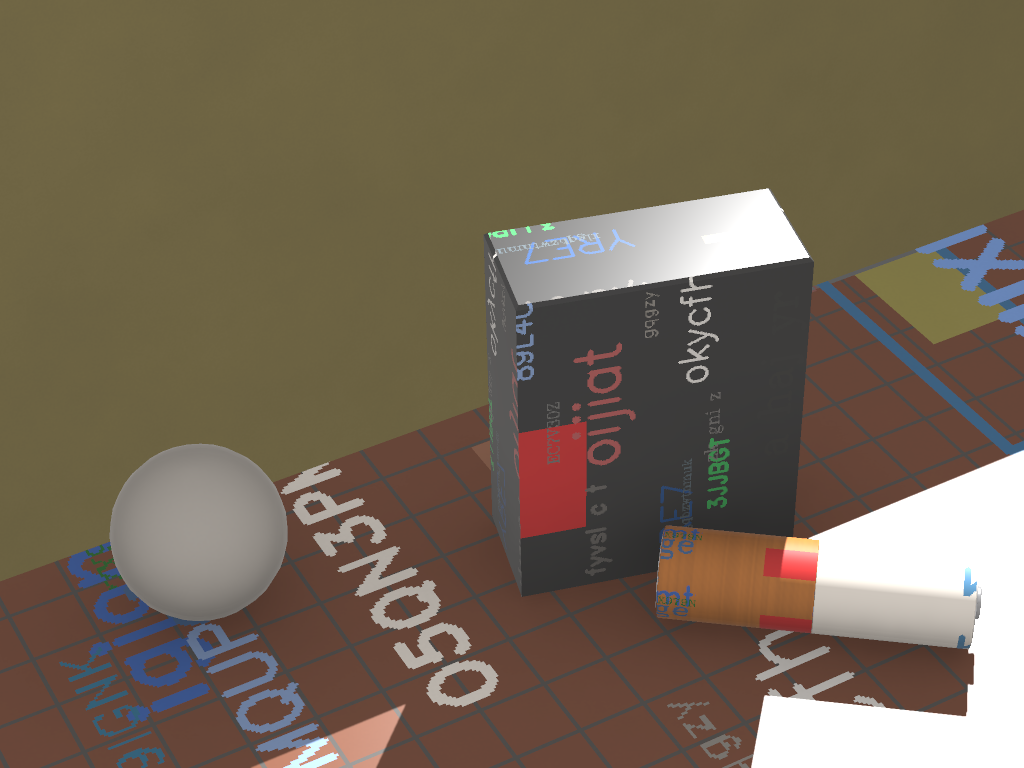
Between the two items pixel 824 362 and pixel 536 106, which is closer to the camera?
pixel 824 362

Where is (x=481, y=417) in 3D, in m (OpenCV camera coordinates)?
(-0.008, 0.008, 0.594)

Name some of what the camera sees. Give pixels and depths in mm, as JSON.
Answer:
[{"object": "box", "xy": [643, 382], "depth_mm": 511}, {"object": "battery", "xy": [818, 587], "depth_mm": 519}]

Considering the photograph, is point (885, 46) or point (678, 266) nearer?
point (678, 266)

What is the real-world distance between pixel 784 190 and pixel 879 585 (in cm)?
36.9

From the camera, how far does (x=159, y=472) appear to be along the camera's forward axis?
0.521m

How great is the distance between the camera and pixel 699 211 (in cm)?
51.6

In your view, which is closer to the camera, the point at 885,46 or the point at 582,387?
the point at 582,387

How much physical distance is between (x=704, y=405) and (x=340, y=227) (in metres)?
0.277

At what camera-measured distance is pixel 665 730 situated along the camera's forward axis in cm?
51.0

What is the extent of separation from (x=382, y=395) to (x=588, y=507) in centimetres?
30.1

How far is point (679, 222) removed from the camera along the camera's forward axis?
0.513 metres

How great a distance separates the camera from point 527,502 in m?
0.525

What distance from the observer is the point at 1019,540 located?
0.555 metres

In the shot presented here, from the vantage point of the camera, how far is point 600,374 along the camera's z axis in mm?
507

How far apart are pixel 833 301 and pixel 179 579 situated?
205mm

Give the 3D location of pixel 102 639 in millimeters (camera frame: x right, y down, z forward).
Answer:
(-93, 58, 535)

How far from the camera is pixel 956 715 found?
1.681ft
